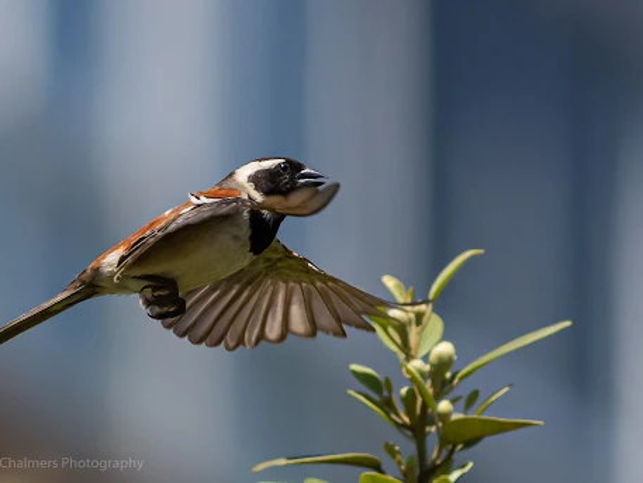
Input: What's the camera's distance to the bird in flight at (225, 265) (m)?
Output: I'd say 0.52 m.
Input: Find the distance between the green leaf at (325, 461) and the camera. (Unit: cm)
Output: I'd say 44 cm.
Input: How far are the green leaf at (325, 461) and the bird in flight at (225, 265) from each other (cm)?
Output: Approximately 11 cm.
